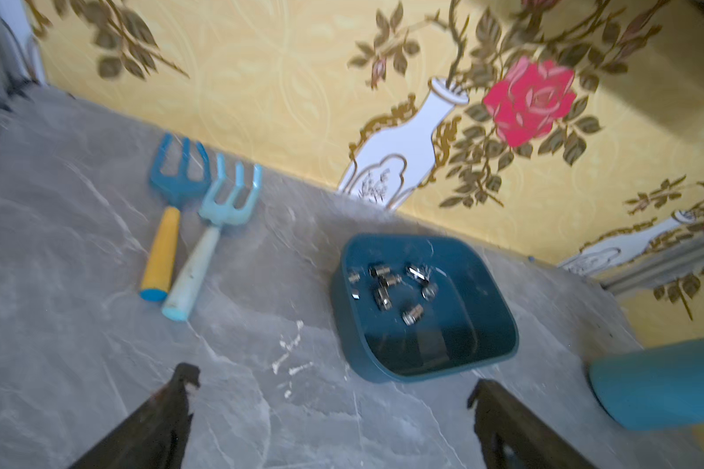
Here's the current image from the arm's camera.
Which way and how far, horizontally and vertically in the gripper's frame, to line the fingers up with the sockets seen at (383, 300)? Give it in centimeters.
right by 7.7 centimeters / down by 17.5 centimeters

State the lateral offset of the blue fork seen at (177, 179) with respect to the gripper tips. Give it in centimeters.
left by 19.4 centimeters

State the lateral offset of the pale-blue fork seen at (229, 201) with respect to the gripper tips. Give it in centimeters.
left by 13.0 centimeters

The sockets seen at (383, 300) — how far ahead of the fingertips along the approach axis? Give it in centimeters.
25.5 centimeters

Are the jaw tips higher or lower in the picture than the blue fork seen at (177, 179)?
lower

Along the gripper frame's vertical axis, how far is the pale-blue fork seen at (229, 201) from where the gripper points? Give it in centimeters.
down by 5.9 centimeters

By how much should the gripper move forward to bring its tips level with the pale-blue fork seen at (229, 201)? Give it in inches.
12.0 inches

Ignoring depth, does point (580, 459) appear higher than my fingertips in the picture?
no

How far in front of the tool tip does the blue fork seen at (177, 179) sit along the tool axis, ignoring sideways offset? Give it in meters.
0.307 meters

